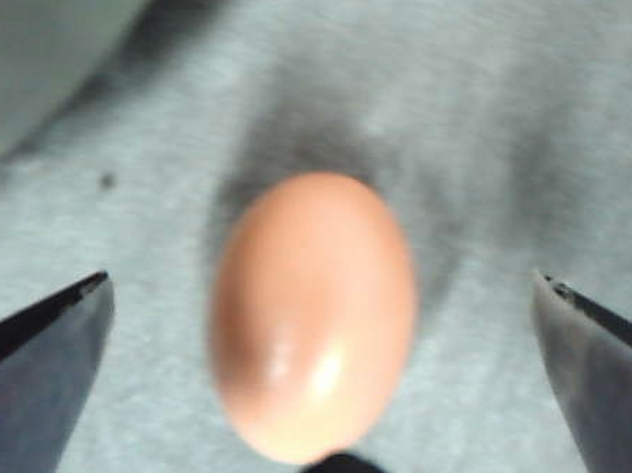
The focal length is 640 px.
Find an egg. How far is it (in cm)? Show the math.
Position in the image: (315, 296)
Edge pixels: (283, 460), (340, 174)
Apparent size = sqrt((340 - 283)^2 + (460 - 174)^2) = 292 px
True size ≈ 5.9 cm
Distance from the camera = focal length * true size / apparent size = 640 * 5.9 / 292 = 12.9 cm
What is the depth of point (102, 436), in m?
0.160
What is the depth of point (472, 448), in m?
0.151
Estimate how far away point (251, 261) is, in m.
0.125
